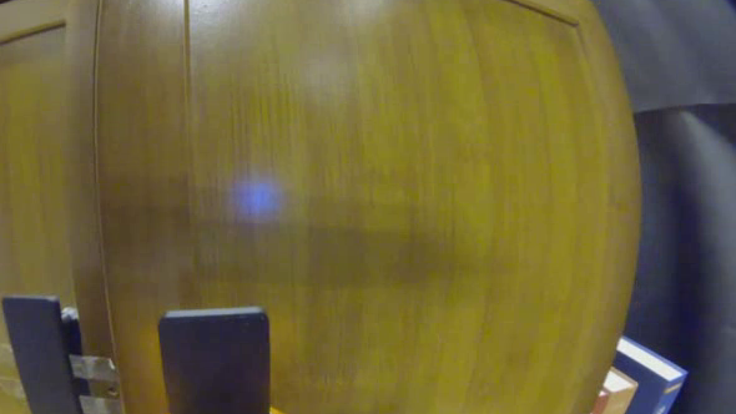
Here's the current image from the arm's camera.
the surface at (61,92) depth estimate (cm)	13
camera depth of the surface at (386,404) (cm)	17
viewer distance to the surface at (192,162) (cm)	14
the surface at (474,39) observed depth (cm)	17
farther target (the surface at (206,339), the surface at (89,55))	surface at (89,55)
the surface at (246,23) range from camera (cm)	15
